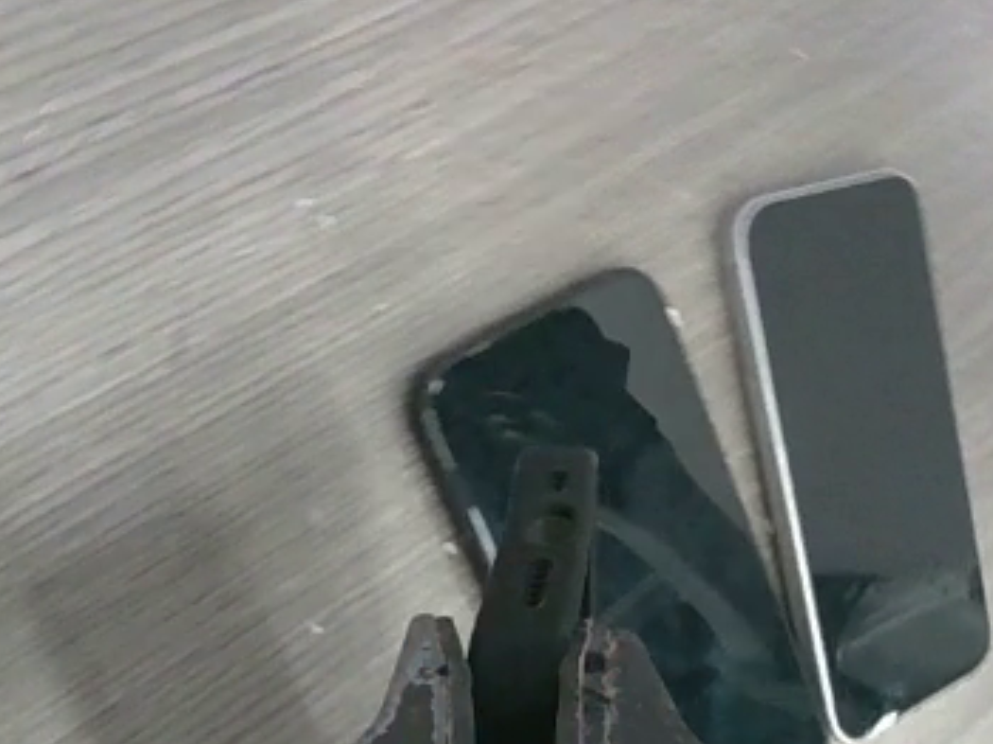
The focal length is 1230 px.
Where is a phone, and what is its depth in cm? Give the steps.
Position in the image: (849, 384)
Edge pixels: (815, 186), (902, 709)
Apparent size = sqrt((902 - 815)**2 + (709 - 186)**2) = 530 px
Actual size ~ 14.5 cm
Depth = focal length * actual size / apparent size = 1230 * 14.5 / 530 = 33.7 cm
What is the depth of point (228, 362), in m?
0.24
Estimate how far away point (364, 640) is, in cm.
25.9
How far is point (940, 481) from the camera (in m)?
0.35
